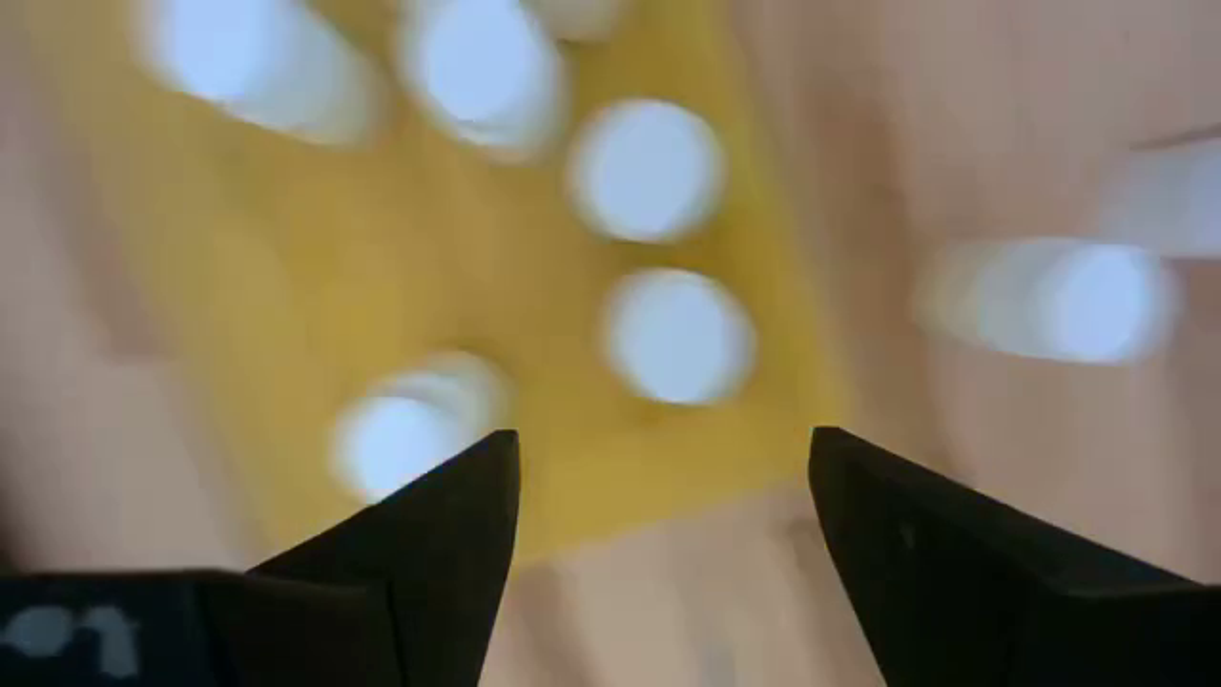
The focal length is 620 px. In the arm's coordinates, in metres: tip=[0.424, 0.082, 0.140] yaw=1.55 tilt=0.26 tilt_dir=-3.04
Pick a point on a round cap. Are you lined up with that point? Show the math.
Round cap: at (680, 336)
Going straight down, the gripper lands at: (659, 395)
Error right in the picture ~ 0.007 m
Error up in the picture ~ 0.017 m
Picture right, in the arm's axes = (cos(yaw), sin(yaw)) = (cos(1.55), sin(1.55)) = (0.021, 1.000)
Picture up, in the arm's axes = (-sin(yaw), cos(yaw)) = (-1.000, 0.021)
Move = error right * picture right + error up * picture up = 0.007 * (0.021, 1.000) + 0.017 * (-1.000, 0.021) = (-0.017, 0.007) m
Target = tip + move = (0.424, 0.082) + (-0.017, 0.007) = (0.407, 0.089) m
Distance to move = sqrt((-0.017)**2 + 0.007**2) = 0.018 m
Lined up (within 0.02 m)? 0.018 < 0.02, so yes
